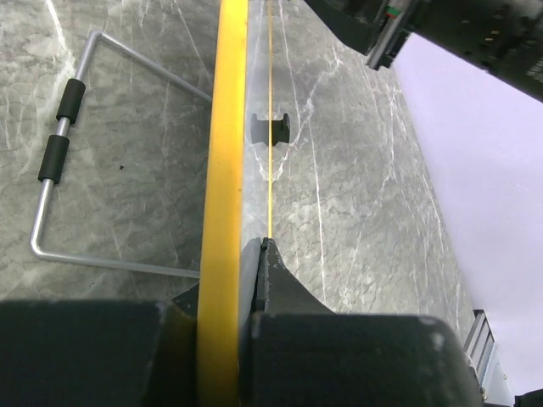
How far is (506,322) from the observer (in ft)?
2.23

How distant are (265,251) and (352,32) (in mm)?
162

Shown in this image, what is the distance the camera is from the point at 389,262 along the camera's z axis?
45.0 centimetres

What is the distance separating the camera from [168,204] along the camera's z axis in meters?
0.23

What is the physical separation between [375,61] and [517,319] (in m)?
0.70

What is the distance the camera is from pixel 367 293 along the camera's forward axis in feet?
1.28

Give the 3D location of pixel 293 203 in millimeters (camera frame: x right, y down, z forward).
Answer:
(24, -2, 333)

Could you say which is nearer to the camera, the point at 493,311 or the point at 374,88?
the point at 374,88

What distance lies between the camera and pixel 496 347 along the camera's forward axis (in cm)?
70.1

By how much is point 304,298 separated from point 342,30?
191 mm

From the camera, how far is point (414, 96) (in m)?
0.70

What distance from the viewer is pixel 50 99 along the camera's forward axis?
193 millimetres

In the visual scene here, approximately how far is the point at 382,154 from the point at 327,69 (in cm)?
15.8

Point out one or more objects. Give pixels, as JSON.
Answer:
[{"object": "black clip", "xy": [276, 129]}]

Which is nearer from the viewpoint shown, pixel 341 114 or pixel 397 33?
pixel 397 33

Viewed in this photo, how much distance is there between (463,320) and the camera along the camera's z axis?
0.61m

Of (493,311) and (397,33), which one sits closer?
(397,33)

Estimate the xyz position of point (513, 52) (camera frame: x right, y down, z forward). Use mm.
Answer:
(140, -88, 189)
